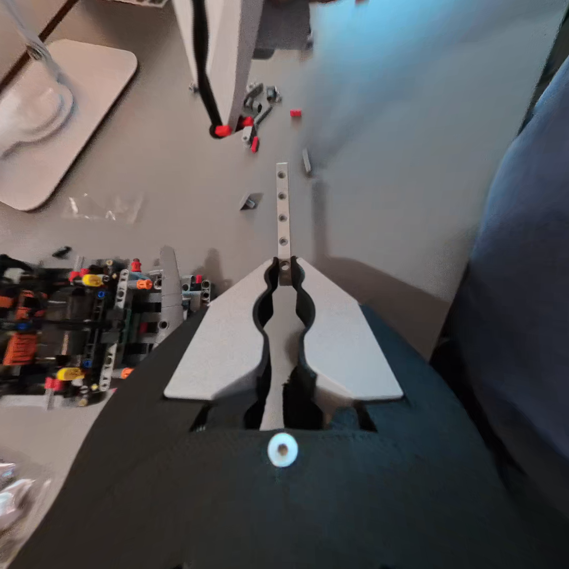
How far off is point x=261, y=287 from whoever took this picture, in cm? It's about 11 cm away.
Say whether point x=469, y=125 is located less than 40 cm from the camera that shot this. yep
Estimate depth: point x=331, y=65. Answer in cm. 24 cm or so.
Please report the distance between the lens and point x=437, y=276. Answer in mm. 172 mm, roughly.
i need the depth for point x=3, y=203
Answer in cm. It's about 26 cm away.
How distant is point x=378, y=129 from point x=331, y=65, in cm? About 9 cm apart.
